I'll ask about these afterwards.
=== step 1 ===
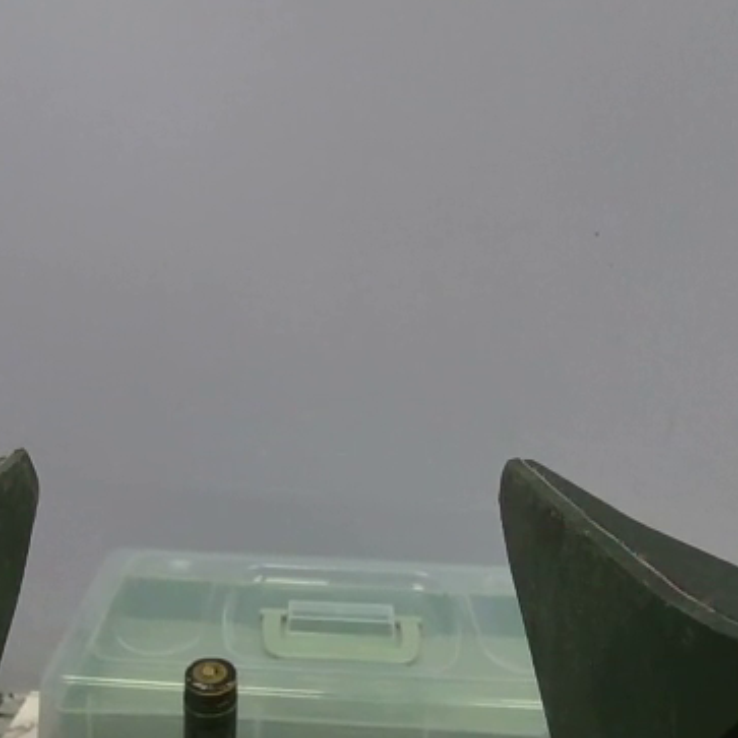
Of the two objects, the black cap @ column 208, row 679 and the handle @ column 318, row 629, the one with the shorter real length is the black cap.
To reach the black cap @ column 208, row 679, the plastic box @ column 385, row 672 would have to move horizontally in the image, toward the left.
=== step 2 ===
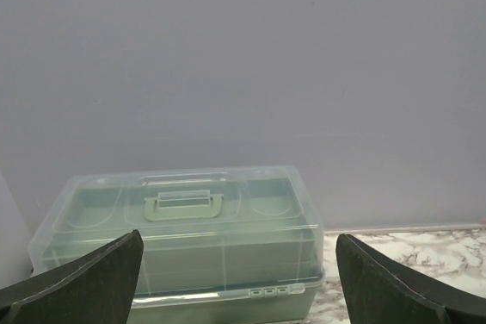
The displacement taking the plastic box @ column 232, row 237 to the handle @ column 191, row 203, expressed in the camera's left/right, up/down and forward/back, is 6.6 centimeters to the left, 4.5 centimeters up and 5.1 centimeters forward.
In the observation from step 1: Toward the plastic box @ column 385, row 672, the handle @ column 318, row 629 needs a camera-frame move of 4.5 centimeters to the right, 1.5 centimeters down and 4.6 centimeters back.
